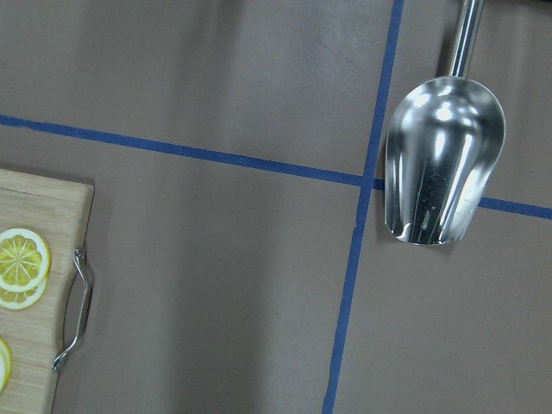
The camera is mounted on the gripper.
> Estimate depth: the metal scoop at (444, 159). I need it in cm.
34.2 cm
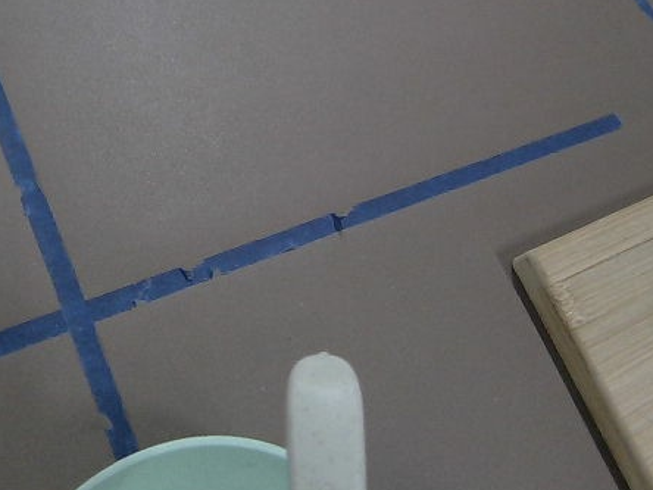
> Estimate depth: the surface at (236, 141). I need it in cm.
32.6 cm
